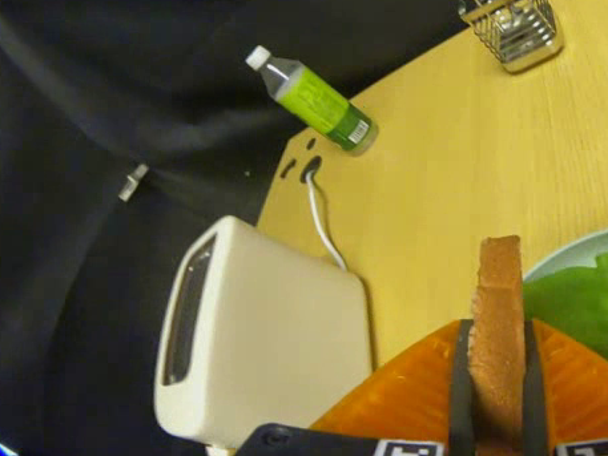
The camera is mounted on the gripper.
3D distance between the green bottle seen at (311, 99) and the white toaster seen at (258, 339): 381mm
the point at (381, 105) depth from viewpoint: 601mm
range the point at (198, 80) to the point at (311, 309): 680mm
